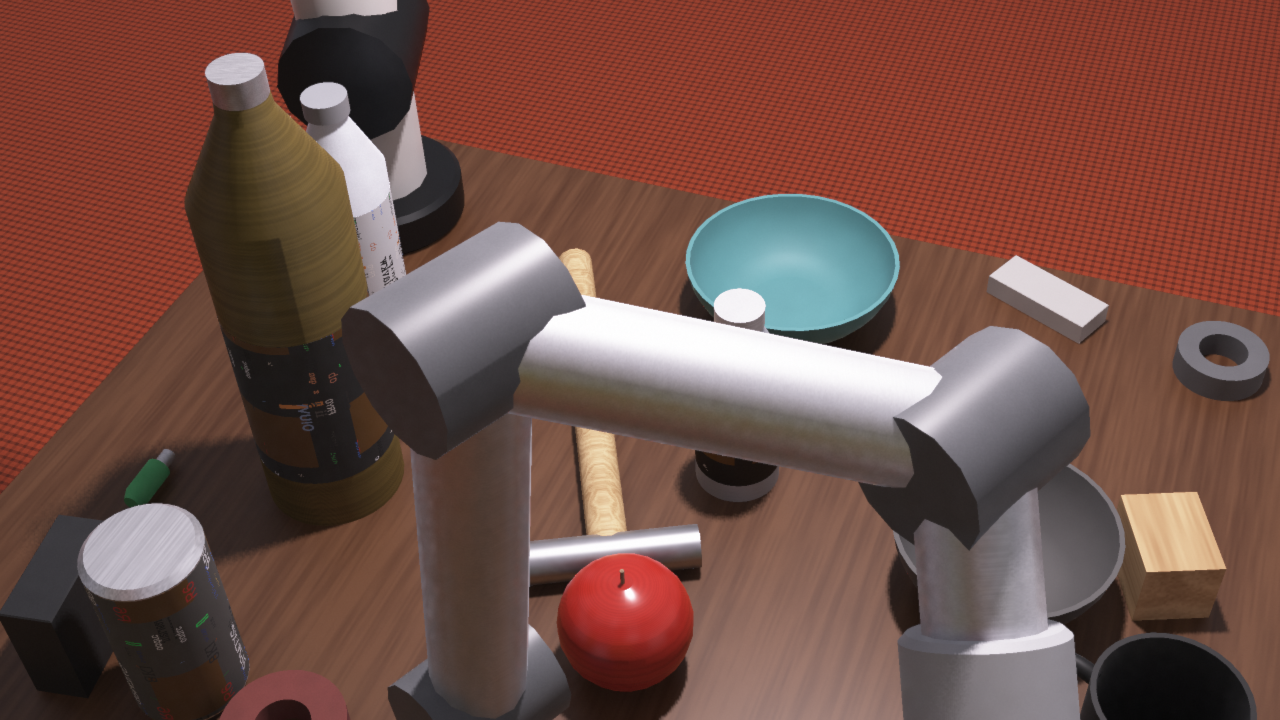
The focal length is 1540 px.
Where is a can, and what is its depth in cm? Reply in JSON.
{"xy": [164, 611], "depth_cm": 80.0}
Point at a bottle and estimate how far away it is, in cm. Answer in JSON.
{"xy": [288, 299], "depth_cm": 84.5}
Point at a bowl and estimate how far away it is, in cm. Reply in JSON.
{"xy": [797, 263], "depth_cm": 113.6}
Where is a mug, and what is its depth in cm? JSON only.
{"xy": [1163, 682], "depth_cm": 81.5}
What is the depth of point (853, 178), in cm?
250.3
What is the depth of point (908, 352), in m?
1.072
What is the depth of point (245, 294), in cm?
84.3
